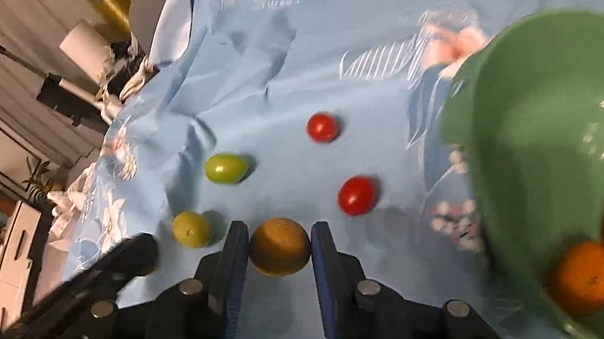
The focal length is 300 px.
<question>What's the range from the camera to the dull orange-brown round fruit at (x=279, y=251)? Roughly is fine.</question>
<answer>About 11 centimetres.</answer>
<question>Work out how long the shiny green oval fruit at (x=222, y=168) is. Roughly is fine.</question>
<answer>About 4 centimetres.</answer>
<question>Does the shiny green oval fruit at (x=222, y=168) surpass 4 centimetres in width? True or false?</question>
<answer>False.</answer>
<question>Compare the depth of the green plastic bowl at (x=535, y=192) and the shiny green oval fruit at (x=222, y=168); which is closer to the camera?</question>
<answer>The green plastic bowl.</answer>
